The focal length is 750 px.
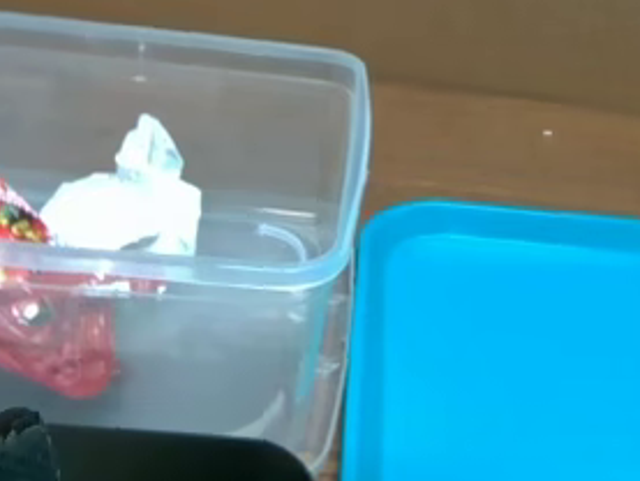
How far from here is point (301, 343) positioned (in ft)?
0.82

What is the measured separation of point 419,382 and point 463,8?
34.6cm

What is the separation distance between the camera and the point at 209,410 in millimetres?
278

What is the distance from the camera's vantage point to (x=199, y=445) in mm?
254

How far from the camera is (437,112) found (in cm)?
56.5

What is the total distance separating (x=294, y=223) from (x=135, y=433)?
183 millimetres

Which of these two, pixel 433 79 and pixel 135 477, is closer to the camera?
pixel 135 477

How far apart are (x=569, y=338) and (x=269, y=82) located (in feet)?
0.64

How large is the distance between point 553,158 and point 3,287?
0.38 m

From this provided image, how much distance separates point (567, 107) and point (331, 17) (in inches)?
8.04

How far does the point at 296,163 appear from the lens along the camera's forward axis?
40.6 cm

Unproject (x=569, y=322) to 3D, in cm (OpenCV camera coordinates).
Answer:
(12.6, 4.1, 37.0)

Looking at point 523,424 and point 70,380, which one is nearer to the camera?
point 70,380

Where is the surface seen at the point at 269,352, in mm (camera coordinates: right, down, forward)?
(-16, 36, 253)

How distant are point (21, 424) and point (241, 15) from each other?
54.1 centimetres

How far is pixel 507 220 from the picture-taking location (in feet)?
1.39

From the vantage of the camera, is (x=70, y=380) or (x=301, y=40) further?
(x=301, y=40)

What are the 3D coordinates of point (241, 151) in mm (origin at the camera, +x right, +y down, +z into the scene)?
(-40, -48, 405)

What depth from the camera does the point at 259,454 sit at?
251mm

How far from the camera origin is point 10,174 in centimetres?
42.8

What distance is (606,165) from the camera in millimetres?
515

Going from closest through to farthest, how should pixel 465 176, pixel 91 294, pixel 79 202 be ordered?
pixel 91 294, pixel 79 202, pixel 465 176

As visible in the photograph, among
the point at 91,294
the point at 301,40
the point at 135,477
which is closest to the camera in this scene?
the point at 91,294
